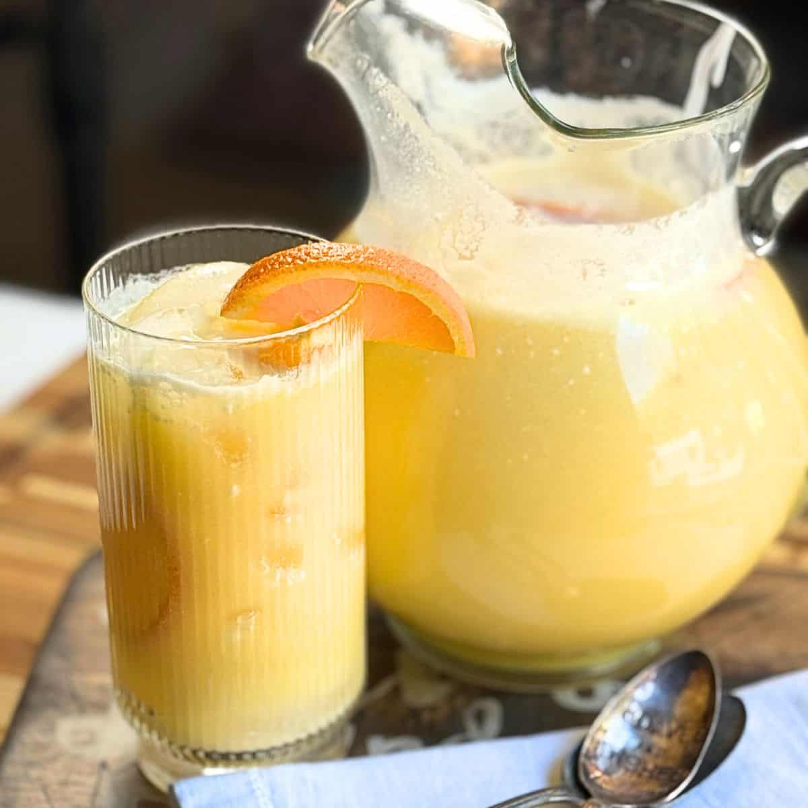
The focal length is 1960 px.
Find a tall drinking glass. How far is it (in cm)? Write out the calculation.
Position in the image: (229, 518)
Endpoints: (205, 231), (249, 760)
Size in pixels = √((249 - 205)² + (760 - 231)²) = 531 px
Real size ≈ 14.0 cm
Depth = focal length · real size / size in pixels = 1960 · 14.0 / 531 = 51.7 cm
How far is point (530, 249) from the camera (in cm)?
52.9
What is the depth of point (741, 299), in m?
0.55
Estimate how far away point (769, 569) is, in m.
0.66
